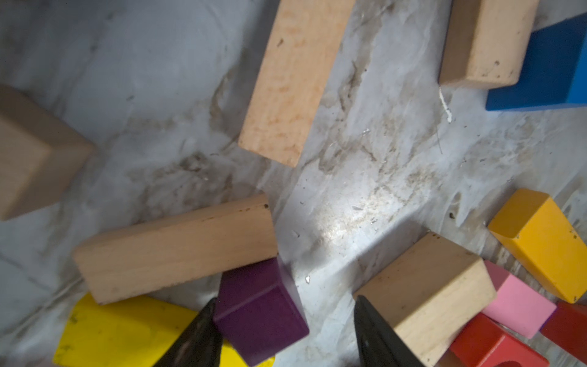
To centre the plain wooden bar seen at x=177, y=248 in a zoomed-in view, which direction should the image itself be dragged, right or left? Right.
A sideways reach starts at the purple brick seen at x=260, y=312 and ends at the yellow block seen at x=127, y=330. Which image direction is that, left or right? Left.
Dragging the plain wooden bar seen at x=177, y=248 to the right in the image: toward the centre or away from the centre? Toward the centre.
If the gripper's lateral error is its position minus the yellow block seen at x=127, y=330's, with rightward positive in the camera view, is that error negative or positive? Positive.
